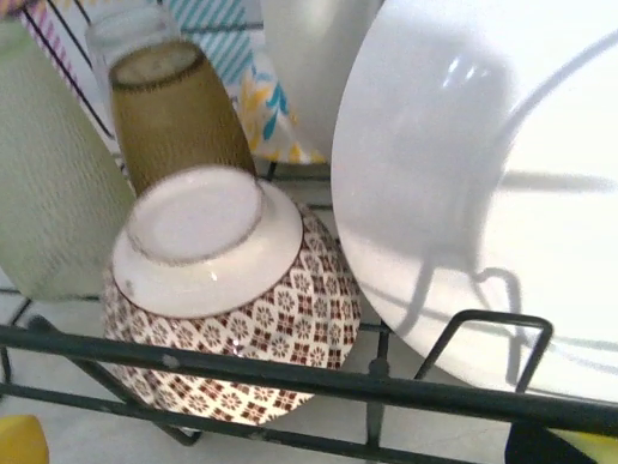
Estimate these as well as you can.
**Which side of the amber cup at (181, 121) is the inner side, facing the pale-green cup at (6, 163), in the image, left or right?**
left

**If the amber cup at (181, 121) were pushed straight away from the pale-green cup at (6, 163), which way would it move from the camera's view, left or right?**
right

